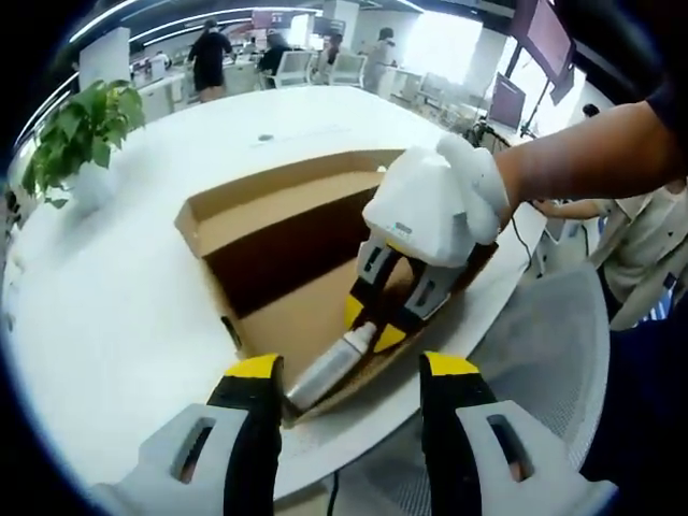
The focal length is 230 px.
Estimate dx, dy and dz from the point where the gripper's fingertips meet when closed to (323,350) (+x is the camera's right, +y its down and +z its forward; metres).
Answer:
(-0.028, 0.049, 0.099)

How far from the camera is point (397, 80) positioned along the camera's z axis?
3.464m

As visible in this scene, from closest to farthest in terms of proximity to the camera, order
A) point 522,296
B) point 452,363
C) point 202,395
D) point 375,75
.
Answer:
point 452,363 < point 202,395 < point 522,296 < point 375,75

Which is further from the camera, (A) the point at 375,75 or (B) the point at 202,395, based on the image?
(A) the point at 375,75

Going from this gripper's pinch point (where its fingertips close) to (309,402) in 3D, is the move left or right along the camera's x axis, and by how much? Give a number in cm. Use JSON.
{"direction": "left", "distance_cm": 3.6}

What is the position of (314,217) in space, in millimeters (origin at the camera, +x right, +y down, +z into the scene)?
(-39, -40, 231)

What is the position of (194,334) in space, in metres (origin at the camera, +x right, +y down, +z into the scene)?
(-0.180, 0.089, 0.201)

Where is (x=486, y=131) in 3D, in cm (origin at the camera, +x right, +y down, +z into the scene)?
(54.2, -50.4, 69.8)

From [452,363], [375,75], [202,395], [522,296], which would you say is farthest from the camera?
[375,75]

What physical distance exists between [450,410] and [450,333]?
22.6 cm

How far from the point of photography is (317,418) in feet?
0.591

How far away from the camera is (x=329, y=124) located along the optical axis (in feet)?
1.906

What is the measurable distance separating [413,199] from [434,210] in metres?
0.013

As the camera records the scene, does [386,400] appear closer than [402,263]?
Yes

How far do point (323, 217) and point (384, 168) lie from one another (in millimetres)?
174

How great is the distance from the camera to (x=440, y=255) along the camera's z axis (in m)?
0.111

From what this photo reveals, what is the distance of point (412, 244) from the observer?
4.58 inches

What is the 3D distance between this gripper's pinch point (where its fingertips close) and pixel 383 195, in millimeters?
88

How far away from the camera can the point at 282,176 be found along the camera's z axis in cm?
33.5

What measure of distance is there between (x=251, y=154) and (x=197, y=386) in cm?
44.7

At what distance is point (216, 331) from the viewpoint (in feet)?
0.693

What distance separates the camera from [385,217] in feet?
0.402

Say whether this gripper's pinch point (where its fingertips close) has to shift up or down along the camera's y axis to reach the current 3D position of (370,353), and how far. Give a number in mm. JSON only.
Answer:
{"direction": "down", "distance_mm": 53}

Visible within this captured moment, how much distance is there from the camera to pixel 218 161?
395 mm

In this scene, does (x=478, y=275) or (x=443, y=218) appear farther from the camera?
(x=478, y=275)

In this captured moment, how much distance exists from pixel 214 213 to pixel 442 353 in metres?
0.362

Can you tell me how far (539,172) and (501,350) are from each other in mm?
232
